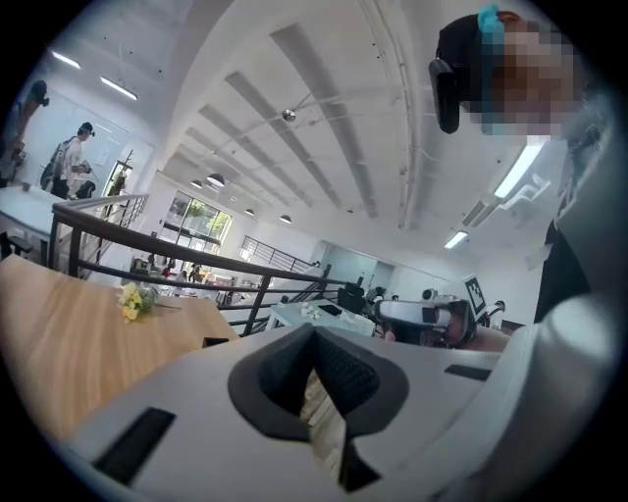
Question: What depth would a depth sensor at the camera report for the surface at (302, 251)? In m, please.
Answer: 6.2 m

Question: What depth would a depth sensor at the camera report for the surface at (348, 258)? In m, please.
Answer: 5.7 m

Question: What depth would a depth sensor at the camera report for the surface at (358, 224)? In m, please.
Answer: 5.6 m

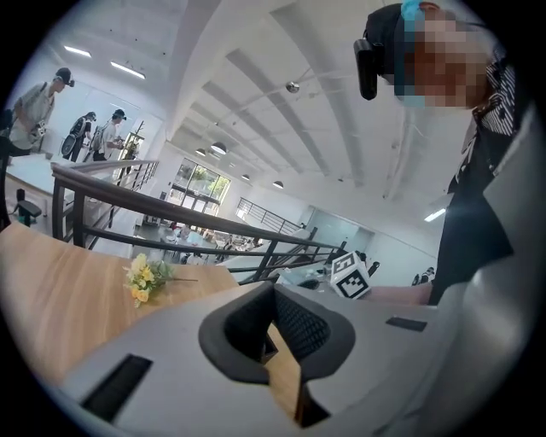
Question: What depth would a depth sensor at the camera report for the surface at (241, 269)? In m, please.
Answer: 1.1 m

Question: What depth would a depth sensor at the camera report for the surface at (207, 171)? In m, please.
Answer: 6.5 m

Question: What depth would a depth sensor at the camera report for the surface at (345, 244)? In m, please.
Answer: 4.7 m

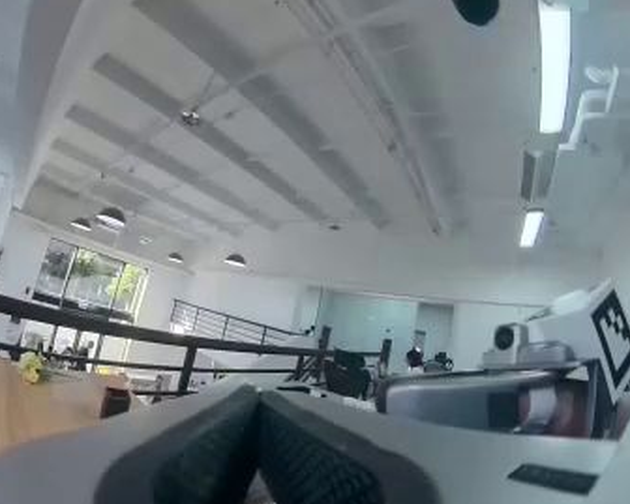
Question: What depth would a depth sensor at the camera report for the surface at (184, 386)? In m, please.
Answer: 1.7 m

Question: What depth would a depth sensor at the camera report for the surface at (120, 98)? In m, please.
Answer: 3.2 m

Question: What depth would a depth sensor at the camera report for the surface at (492, 276)? In m, please.
Answer: 5.0 m

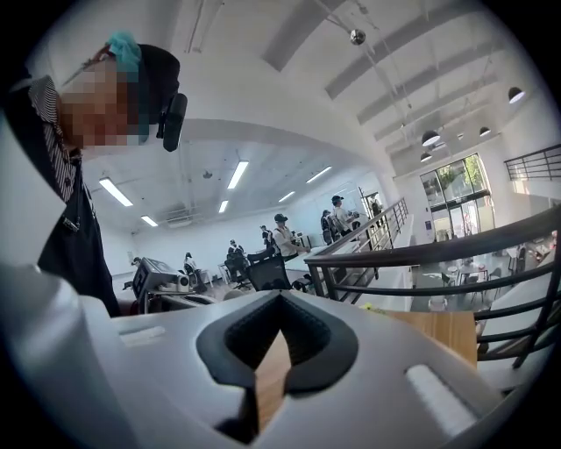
Question: What depth would a depth sensor at the camera report for the surface at (266, 106)? In m, please.
Answer: 1.0 m

Question: What depth would a depth sensor at the camera report for the surface at (249, 153)? In m, please.
Answer: 3.2 m

Question: What depth would a depth sensor at the camera report for the surface at (300, 266)? In m, please.
Answer: 1.7 m

